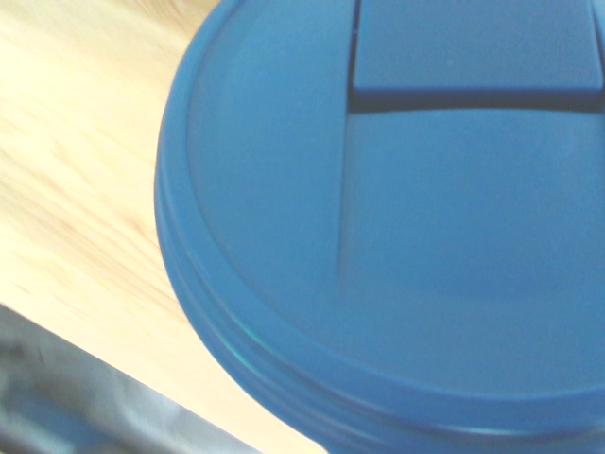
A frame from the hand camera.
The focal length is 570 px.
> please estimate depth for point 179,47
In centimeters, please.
47.1 cm
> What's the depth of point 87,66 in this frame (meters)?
0.466 m
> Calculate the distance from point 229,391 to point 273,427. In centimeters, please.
3.9 cm
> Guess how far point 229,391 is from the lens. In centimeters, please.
39.7 cm
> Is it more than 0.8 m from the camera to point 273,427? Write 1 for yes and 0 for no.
0
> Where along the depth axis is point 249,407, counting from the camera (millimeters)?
392 mm
